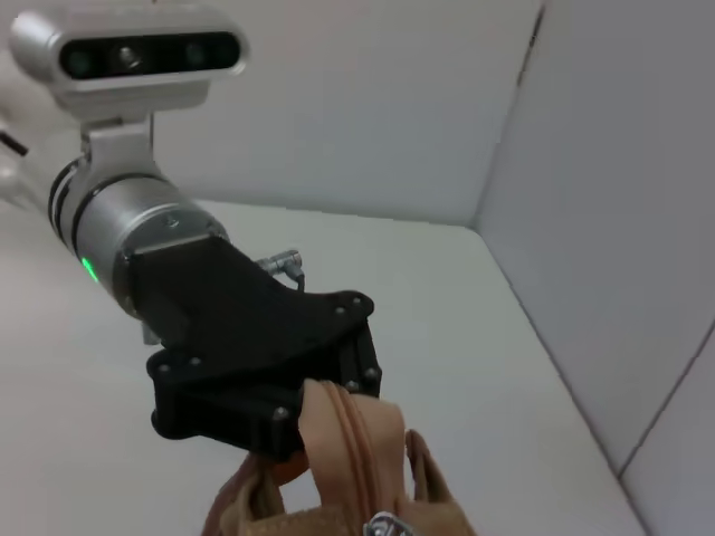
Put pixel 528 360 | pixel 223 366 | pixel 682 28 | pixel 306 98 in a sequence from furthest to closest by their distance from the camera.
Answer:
pixel 306 98, pixel 528 360, pixel 682 28, pixel 223 366

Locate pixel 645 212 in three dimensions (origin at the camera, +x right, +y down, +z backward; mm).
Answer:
(226, -46, -549)

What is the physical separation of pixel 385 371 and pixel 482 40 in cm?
38.8

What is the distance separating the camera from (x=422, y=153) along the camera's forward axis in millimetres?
813

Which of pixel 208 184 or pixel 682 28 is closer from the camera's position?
pixel 682 28

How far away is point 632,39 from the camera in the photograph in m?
0.579

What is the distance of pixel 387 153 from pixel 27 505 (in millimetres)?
532

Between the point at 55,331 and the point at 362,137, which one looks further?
the point at 362,137

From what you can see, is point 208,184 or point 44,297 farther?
point 208,184

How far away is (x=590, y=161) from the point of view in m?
0.626

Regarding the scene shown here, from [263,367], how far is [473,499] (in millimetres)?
318

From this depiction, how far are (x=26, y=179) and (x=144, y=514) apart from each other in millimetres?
221

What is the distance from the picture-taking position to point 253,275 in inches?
11.33

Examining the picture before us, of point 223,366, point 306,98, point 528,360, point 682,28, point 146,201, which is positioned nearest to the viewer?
point 223,366

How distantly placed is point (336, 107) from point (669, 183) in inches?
14.92

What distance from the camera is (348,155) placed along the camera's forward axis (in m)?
0.802

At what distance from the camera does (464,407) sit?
1.897 ft

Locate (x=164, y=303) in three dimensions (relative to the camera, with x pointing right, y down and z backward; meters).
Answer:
(-0.083, 0.014, -0.280)

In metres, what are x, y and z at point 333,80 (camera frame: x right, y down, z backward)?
(-0.035, -0.209, -0.749)

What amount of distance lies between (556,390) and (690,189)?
21.6cm

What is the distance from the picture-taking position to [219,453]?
1.609ft

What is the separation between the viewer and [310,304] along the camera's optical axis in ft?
0.894

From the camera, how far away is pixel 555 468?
21.32 inches
